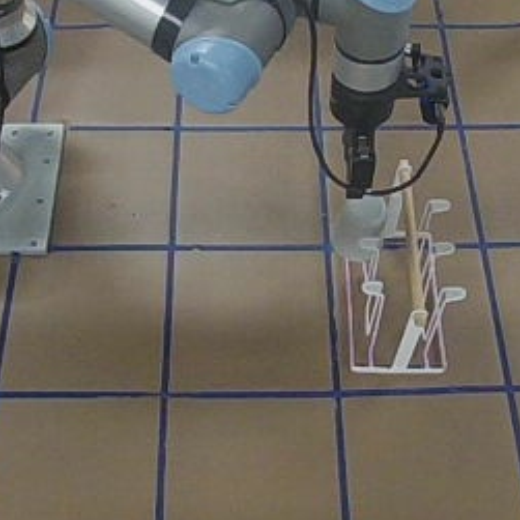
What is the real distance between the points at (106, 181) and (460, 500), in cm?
72.3
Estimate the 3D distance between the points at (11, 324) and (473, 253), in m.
0.701
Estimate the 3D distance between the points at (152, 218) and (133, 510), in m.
0.453
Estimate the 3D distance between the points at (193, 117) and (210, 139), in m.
0.058
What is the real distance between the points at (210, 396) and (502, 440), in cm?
39.8
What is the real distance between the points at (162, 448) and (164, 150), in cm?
50.8
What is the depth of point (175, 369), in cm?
108.1
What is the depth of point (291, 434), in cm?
103.3
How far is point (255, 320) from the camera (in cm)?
111.7
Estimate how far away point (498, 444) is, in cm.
102.3
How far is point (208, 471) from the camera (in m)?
1.007
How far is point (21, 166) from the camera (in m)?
1.207
